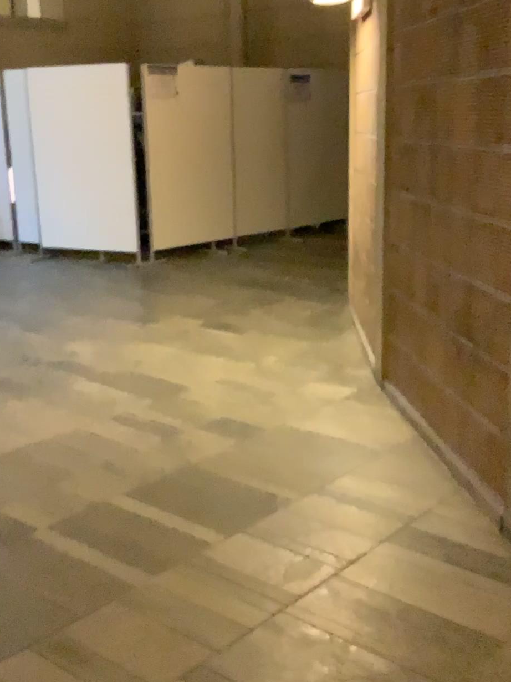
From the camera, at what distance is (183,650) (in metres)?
2.52

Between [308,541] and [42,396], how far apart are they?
81.4 inches

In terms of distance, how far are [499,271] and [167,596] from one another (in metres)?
1.58

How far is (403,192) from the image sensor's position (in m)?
4.37

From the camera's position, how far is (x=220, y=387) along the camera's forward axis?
188 inches

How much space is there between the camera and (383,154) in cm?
473

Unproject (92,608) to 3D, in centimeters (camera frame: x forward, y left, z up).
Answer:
(274, 50, -82)

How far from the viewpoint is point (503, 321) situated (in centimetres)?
312

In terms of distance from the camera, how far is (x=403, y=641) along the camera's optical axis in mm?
2545

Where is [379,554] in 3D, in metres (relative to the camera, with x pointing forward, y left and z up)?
(3.04, -0.42, -0.72)

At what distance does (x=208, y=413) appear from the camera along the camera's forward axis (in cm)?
442

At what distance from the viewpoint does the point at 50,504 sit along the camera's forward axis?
346 cm

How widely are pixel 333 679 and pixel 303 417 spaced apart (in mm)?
2047

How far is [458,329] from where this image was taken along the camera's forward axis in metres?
3.65

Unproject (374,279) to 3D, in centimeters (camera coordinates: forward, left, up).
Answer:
(496, -66, 34)
